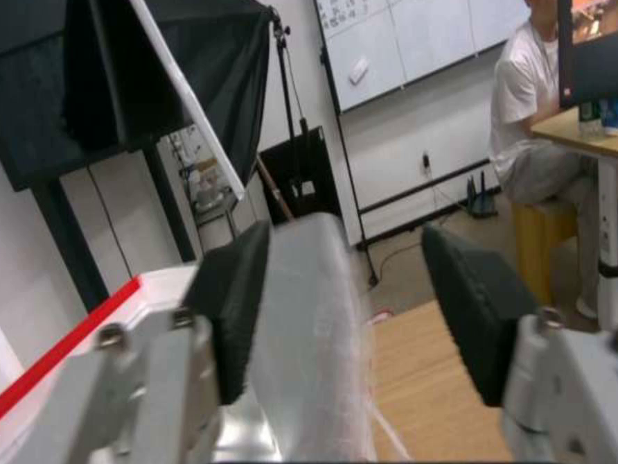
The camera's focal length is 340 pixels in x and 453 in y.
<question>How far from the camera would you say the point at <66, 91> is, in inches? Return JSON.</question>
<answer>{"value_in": 29.9}</answer>
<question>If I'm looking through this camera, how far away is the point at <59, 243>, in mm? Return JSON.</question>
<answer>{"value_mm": 777}</answer>
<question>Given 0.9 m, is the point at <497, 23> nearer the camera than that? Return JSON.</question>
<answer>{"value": false}</answer>
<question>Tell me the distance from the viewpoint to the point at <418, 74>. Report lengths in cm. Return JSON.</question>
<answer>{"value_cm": 222.8}</answer>
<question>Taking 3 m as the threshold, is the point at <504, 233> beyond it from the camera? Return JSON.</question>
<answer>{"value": false}</answer>
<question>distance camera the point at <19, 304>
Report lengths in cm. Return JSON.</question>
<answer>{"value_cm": 72.2}</answer>
